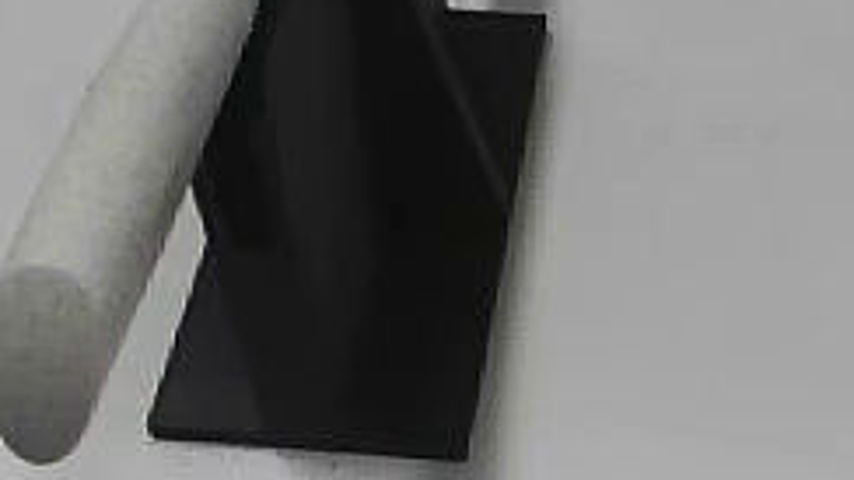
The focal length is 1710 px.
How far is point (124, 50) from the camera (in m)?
0.29
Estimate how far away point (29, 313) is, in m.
0.26
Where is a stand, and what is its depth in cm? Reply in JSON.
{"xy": [351, 218], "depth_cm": 40.3}
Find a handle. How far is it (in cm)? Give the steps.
Pixel: (141, 152)
Endpoints: (72, 127), (191, 177)
Size in pixels = sqrt((191 - 72)^2 + (177 - 127)^2) = 129 px
Actual size ≈ 2.0 cm
Distance from the camera = focal length * actual size / size in pixels = 1710 * 2.0 / 129 = 26.5 cm
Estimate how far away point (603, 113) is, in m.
0.49
